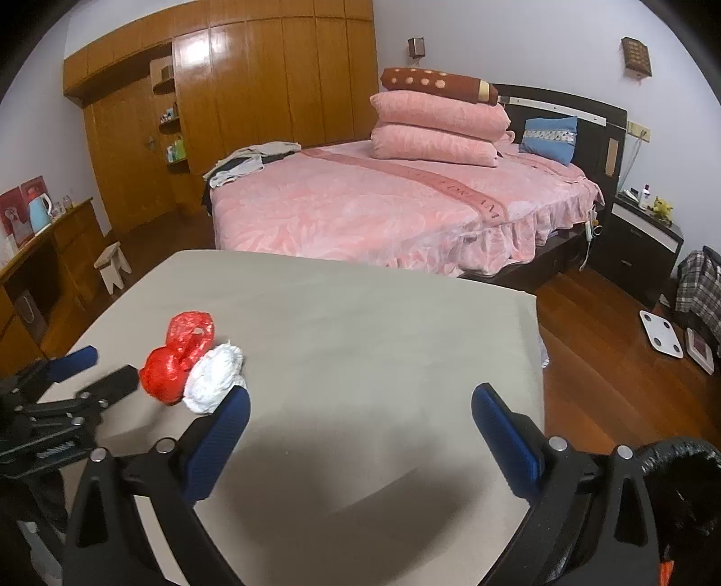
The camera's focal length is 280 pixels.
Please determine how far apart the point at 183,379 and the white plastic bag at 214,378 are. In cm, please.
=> 3.8 cm
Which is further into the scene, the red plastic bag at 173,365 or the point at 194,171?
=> The point at 194,171
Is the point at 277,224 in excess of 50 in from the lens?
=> No
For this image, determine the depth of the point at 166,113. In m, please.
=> 1.795 m
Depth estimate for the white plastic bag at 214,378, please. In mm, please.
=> 175 mm
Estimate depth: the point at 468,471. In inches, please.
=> 5.8 in
